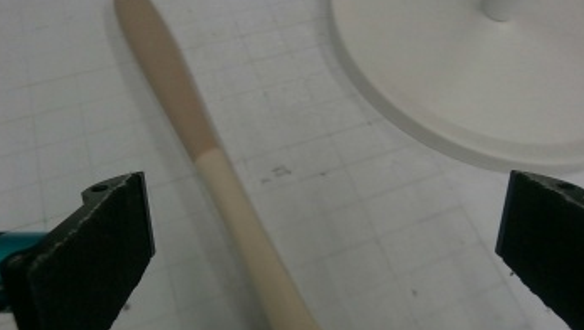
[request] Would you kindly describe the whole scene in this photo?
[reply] A long, slender wooden-looking object in two shades of brown lies diagonally across a light surface marked with a faint grid. Part of a round, disc-like object is at the upper right, and a bit of something teal shows at the left edge. Dark gripper fingers appear on both sides of the view.
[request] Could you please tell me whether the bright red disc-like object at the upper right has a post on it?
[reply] The disc-like object is actually off-white rather than bright red, and part of a short post is visible on it.
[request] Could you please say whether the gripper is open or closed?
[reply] The gripper is open, with a wide gap between its two fingers.
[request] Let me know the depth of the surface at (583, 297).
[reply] About 7.4 cm.
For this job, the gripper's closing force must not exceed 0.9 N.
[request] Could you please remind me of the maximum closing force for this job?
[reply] The maximum closing force for this job is 0.9 N.
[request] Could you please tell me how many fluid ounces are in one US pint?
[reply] There are 16 US fluid ounces in one US pint.
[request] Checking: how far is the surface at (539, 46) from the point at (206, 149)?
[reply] About 20.3 cm.
